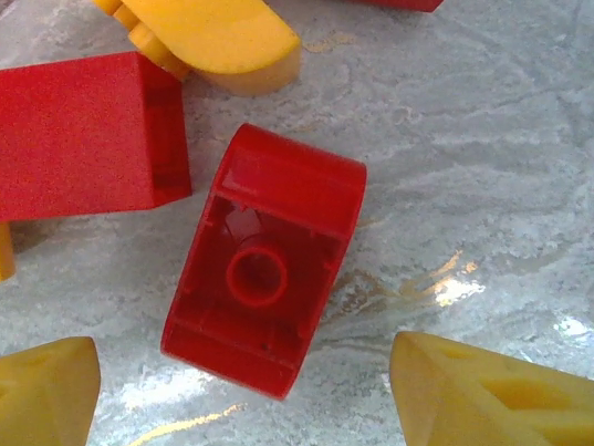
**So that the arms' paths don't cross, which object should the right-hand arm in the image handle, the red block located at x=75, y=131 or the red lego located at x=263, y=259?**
The red lego.

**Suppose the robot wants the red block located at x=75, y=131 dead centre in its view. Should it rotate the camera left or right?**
Left.

